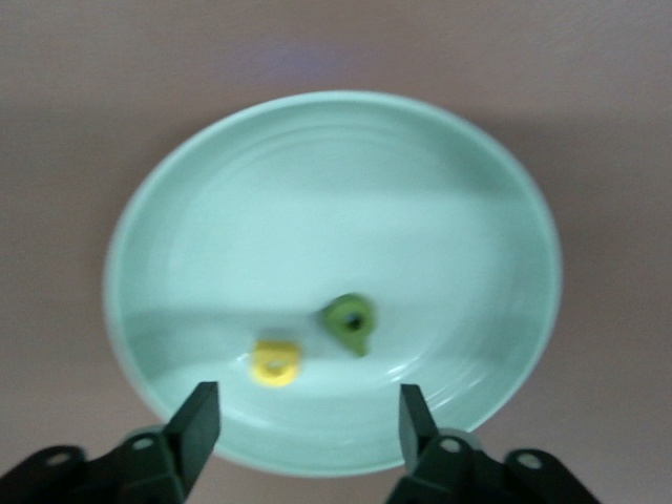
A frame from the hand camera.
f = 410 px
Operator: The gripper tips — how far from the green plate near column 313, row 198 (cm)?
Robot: 8.5
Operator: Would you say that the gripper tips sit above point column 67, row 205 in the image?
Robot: no
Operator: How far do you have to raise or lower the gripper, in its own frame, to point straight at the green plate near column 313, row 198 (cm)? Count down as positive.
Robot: -8.1
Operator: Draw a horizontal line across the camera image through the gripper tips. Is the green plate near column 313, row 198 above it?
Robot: yes
